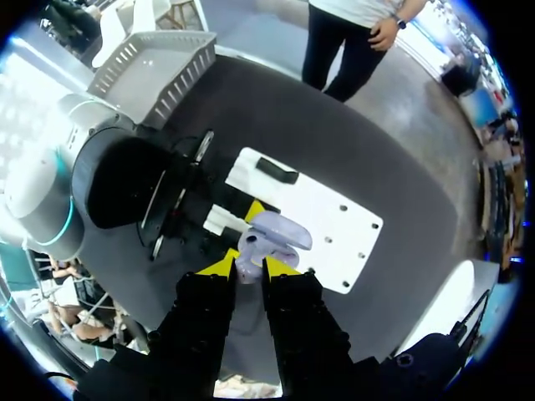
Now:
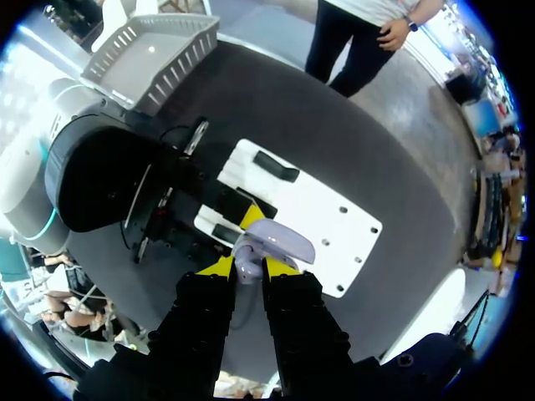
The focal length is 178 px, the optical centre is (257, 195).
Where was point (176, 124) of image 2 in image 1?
[184, 135]
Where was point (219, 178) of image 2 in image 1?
[225, 182]
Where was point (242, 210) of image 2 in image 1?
[246, 205]
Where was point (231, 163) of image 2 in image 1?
[236, 170]
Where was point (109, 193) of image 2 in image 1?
[131, 194]
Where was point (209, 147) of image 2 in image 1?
[215, 155]
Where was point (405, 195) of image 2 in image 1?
[403, 190]
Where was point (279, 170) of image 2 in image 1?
[280, 174]
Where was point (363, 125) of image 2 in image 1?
[357, 127]
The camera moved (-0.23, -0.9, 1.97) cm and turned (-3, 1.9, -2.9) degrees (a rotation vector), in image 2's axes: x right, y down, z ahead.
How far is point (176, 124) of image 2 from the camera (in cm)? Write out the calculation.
Match in image 1: (184, 135)
Lens distortion: too large to triangulate
Depth: about 26.7 cm
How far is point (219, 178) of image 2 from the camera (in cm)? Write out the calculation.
Match in image 1: (225, 182)
Lens distortion: small
Without the rotation = (225, 182) rotated by (3, -1.9, 2.9) degrees = (220, 171)
Parallax in y = 171 - 178 = -7 px, too small to triangulate
Depth: about 26.3 cm
